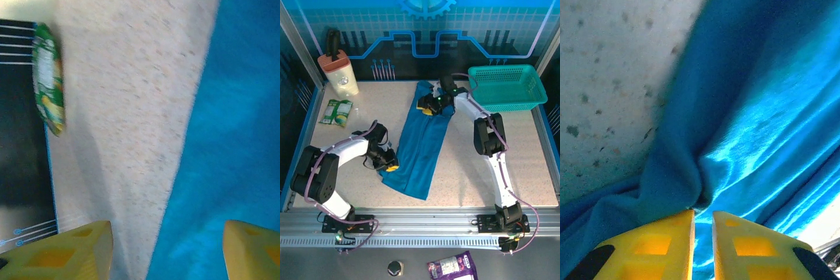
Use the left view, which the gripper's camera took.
Q: Which is closest to the camera between the t-shirt @ <275, 145> and the green packet @ <48, 89>?
A: Looks like the t-shirt.
Q: Of the two, the spot at <17, 190> and the spot at <87, 192>, which is closest to the camera?
A: The spot at <87, 192> is the nearer one.
Q: Which one is less deep in the scene, the spot at <16, 118> or the spot at <85, 238>?
A: The spot at <85, 238>, by the look of it.
Q: At what distance from the camera does the spot at <277, 30> appear?
A: Depth: 105 mm.
Q: Camera distance of the spot at <11, 193>?
A: About 638 mm.
Q: From the camera, how far is the spot at <241, 79>?
A: Looks like 124 mm.
Q: Between the spot at <241, 79> and the t-shirt @ <275, 145>, how far is it?
A: Looks like 38 mm.
